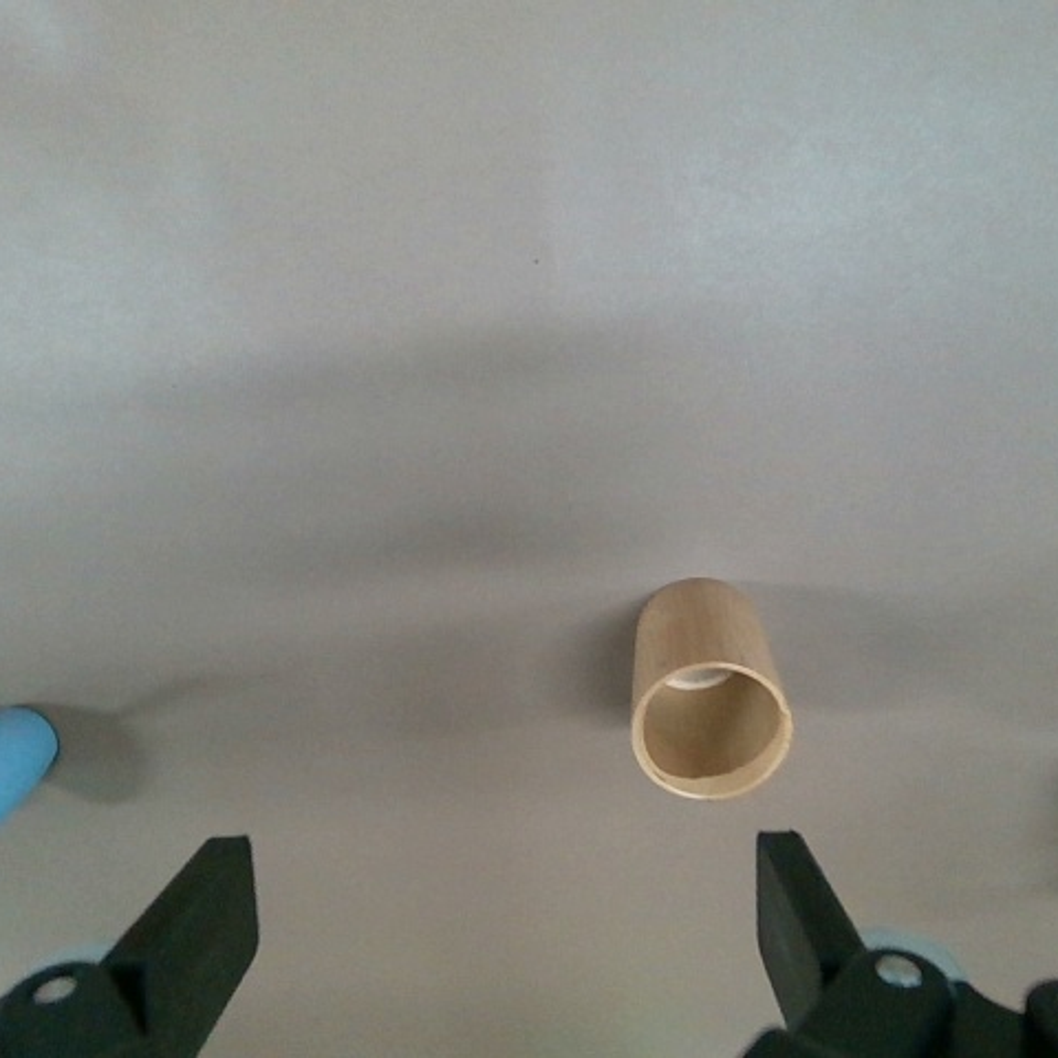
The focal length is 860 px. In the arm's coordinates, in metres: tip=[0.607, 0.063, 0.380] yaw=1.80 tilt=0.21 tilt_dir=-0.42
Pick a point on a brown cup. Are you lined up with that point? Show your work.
Brown cup: pixel (710, 691)
Going straight down, the gripper lands at: (620, 456)
Error right in the image ≈ 0.060 m
Error up in the image ≈ -0.144 m
Image right, in the arm's axes = (cos(yaw), sin(yaw)) = (cos(1.80), sin(1.80)) = (-0.227, 0.974)
Image up, in the arm's axes = (-sin(yaw), cos(yaw)) = (-0.974, -0.227)
Move = error right * image right + error up * image up = 0.060 * (-0.227, 0.974) + (-0.144) * (-0.974, -0.227) = (0.127, 0.091) m
Target = tip + move = (0.607, 0.063) + (0.127, 0.091) = (0.734, 0.154) m
Length of the move = sqrt(0.127^2 + 0.091^2) = 0.156 m
Lined up (within 0.02 m)? 0.156 >= 0.02, so no
